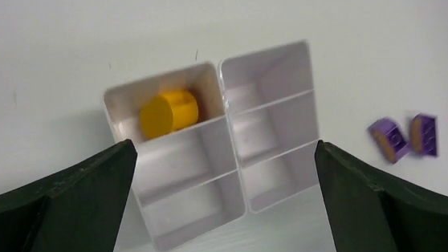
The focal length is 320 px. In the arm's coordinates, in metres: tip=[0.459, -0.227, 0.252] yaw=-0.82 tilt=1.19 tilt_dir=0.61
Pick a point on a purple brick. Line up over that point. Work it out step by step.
Purple brick: at (385, 132)
Spot straight below the gripper: (168, 182)
Gap right in the picture ≈ 0.299 m
Gap up in the picture ≈ 0.070 m
Picture right, in the arm's axes = (cos(yaw), sin(yaw)) = (cos(-0.82), sin(-0.82)) = (0.682, -0.731)
Picture up, in the arm's axes = (-sin(yaw), cos(yaw)) = (0.731, 0.682)
Move = gap right * picture right + gap up * picture up = 0.299 * (0.682, -0.731) + 0.070 * (0.731, 0.682) = (0.255, -0.171) m
Target = tip + move = (0.459, -0.227) + (0.255, -0.171) = (0.714, -0.398) m
Distance to move = sqrt(0.255^2 + (-0.171)^2) = 0.307 m
Lined up to begin with (within 0.02 m)? 0.307 >= 0.02, so no
